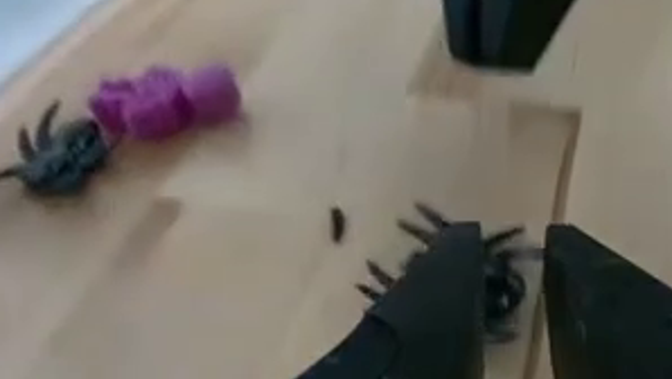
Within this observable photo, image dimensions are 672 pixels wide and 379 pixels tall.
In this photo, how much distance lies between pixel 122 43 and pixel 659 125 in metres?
0.150

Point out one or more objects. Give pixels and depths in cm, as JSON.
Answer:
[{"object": "small purple plastic trinket", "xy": [163, 98], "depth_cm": 17.6}]

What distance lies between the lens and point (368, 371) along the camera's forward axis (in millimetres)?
65

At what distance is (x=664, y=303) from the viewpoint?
7.5 centimetres

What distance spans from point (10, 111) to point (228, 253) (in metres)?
0.087

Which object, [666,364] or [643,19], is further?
[643,19]

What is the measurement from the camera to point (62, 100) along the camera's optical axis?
0.201 meters

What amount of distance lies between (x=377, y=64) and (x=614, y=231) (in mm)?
80

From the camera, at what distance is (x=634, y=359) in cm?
6.6

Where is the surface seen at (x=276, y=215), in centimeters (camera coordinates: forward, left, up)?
(15.5, 1.2, -0.5)

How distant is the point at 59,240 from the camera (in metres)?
0.162

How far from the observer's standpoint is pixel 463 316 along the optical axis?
0.247ft

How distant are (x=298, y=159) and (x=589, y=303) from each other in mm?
97

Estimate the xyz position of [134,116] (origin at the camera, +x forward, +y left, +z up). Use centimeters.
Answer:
(17.6, 4.6, 1.7)

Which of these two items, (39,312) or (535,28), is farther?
(39,312)

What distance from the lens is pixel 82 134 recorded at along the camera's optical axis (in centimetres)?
18.1

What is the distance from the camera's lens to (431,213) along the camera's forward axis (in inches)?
5.80

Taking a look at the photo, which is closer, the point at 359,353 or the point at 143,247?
the point at 359,353
